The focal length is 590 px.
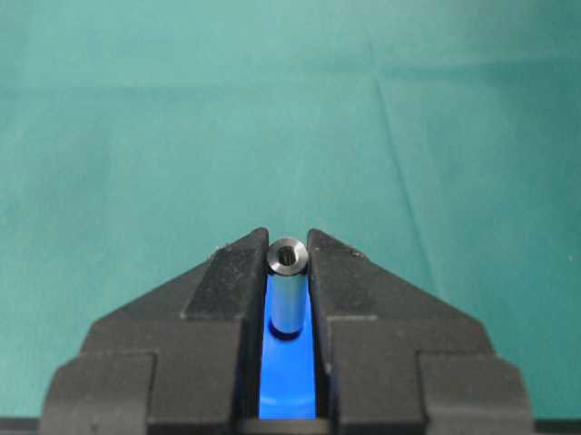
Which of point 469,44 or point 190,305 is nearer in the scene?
point 190,305

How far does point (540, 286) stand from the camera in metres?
0.289

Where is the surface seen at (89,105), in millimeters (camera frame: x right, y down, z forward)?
(-113, -69, 337)

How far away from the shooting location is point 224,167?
31.8 cm

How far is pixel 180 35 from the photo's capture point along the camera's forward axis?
37.1cm

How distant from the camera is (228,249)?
13.1 centimetres

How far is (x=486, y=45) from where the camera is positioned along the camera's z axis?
381 millimetres

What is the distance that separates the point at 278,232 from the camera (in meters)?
0.298

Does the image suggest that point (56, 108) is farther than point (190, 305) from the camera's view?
Yes

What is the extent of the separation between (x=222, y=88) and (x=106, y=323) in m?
0.275

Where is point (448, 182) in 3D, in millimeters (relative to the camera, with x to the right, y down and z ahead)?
(88, -24, 320)

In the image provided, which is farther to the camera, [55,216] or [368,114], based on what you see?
[368,114]

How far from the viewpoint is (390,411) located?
79 mm

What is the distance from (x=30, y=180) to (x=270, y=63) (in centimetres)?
15.5

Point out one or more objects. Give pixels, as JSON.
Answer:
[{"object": "silver-grey shaft", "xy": [288, 287]}]

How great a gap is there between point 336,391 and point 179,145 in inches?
10.06

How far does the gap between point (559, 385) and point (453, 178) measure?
11.8 cm

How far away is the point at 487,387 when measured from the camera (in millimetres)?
79
